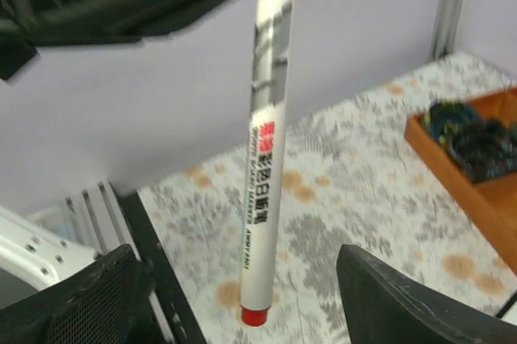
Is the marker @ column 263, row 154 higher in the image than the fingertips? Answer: yes
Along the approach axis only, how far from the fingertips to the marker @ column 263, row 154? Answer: 0.5 cm
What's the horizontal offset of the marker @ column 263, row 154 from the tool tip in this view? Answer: right: 0.7 cm
